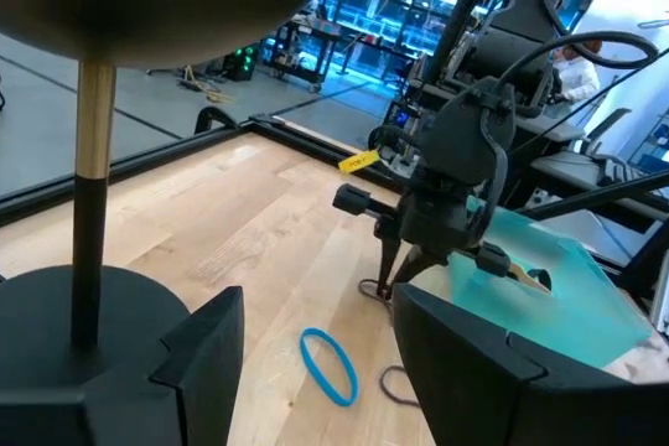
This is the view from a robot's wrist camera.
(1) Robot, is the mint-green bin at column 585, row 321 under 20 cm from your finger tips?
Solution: No
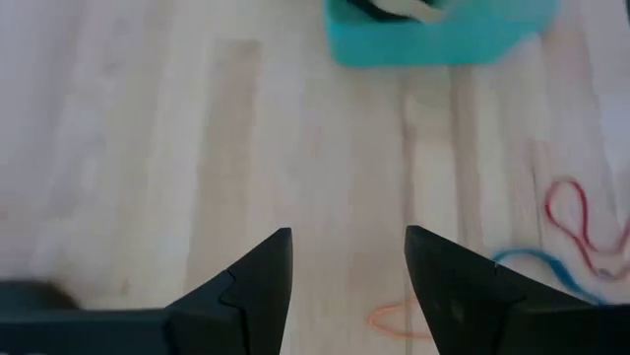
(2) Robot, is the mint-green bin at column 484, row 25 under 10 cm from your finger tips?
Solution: No
